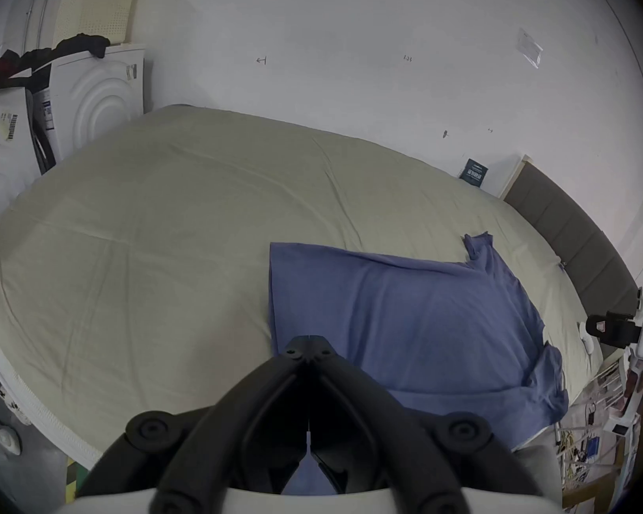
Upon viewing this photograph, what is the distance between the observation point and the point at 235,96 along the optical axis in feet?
2.773

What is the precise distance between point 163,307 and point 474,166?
1496 millimetres

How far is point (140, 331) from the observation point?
190mm

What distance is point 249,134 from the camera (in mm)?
629

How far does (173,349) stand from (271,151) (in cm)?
54.3

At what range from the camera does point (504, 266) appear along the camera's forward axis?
0.457 m

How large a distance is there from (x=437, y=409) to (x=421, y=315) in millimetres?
142

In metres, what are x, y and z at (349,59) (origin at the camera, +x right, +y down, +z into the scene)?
(0.140, -0.867, 0.730)

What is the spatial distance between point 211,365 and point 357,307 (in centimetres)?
19.3

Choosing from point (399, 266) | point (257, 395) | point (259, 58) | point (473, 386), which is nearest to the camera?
point (257, 395)

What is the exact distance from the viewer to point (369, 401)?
0.062m

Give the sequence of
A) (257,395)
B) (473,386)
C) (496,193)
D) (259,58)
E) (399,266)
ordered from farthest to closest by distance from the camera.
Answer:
(496,193), (259,58), (399,266), (473,386), (257,395)

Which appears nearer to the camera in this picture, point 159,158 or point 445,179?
point 159,158

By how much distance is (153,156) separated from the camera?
41.0 cm

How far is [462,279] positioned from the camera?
1.297 feet

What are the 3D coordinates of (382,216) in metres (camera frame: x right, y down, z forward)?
(0.134, -0.087, 0.478)

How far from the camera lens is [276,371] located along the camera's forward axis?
0.080 metres

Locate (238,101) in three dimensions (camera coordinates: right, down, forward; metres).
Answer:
(-0.400, -0.752, 0.865)

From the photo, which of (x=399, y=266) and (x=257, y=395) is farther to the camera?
(x=399, y=266)

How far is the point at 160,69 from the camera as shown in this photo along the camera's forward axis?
0.676m

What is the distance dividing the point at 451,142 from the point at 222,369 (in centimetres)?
133.4

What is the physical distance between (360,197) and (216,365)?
445 mm

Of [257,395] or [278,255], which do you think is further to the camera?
[278,255]
